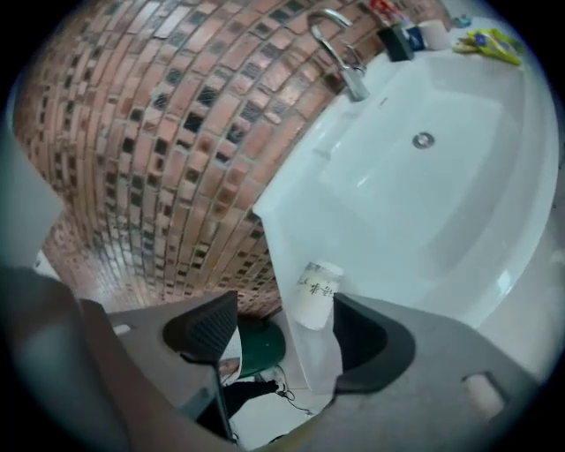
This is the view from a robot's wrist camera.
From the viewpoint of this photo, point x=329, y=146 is 0.321 m away.
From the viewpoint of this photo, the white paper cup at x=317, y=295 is 0.160 m away.
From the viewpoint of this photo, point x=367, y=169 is 0.295 m away.
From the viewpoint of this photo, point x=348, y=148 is 0.296 m away.
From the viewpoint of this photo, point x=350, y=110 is 0.288 m away.
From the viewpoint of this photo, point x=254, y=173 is 0.407 m away.
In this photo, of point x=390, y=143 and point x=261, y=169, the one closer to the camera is point x=390, y=143.
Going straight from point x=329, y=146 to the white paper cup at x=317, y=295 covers 0.358 m.
